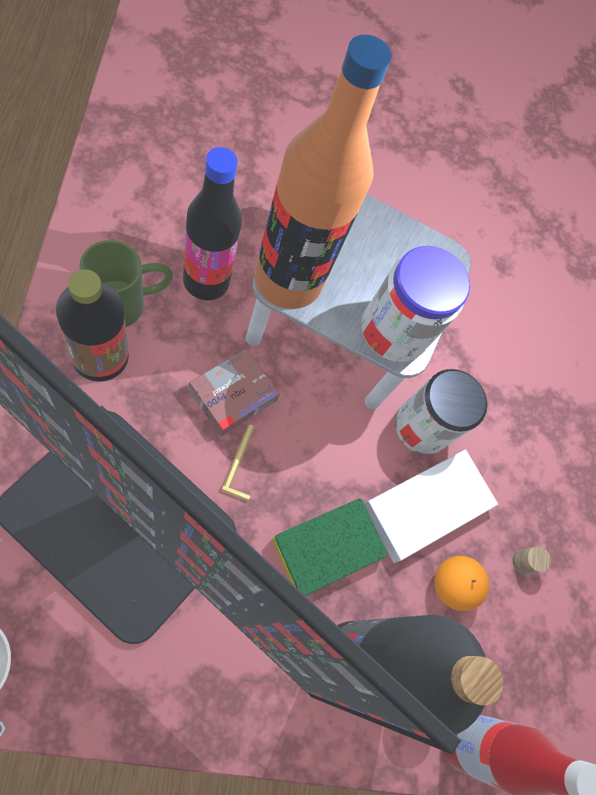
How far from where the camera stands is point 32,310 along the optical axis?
0.79 metres

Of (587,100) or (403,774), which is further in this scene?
(587,100)

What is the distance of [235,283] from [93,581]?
400 millimetres

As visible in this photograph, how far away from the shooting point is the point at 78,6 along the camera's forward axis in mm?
1814

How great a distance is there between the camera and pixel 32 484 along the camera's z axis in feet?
2.35

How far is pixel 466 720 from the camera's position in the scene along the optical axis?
1.593ft

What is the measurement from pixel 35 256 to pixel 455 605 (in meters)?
1.26

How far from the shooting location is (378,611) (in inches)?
29.55

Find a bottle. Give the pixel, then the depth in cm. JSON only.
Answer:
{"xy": [519, 760], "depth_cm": 57.5}

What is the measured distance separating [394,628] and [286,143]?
695mm

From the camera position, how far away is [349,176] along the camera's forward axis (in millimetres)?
520

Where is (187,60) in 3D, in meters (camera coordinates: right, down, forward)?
(-0.161, -0.490, 0.962)

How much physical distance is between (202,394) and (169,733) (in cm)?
35.8

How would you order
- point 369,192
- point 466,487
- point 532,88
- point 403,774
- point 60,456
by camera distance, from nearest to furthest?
1. point 60,456
2. point 403,774
3. point 466,487
4. point 369,192
5. point 532,88

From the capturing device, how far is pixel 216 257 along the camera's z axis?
29.33 inches

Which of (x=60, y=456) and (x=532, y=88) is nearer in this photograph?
(x=60, y=456)

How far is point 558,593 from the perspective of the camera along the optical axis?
79.9cm

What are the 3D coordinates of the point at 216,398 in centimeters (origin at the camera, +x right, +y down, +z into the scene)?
(-9.4, 0.1, 77.0)

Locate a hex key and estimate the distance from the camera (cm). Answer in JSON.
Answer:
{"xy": [236, 465], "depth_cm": 76.8}
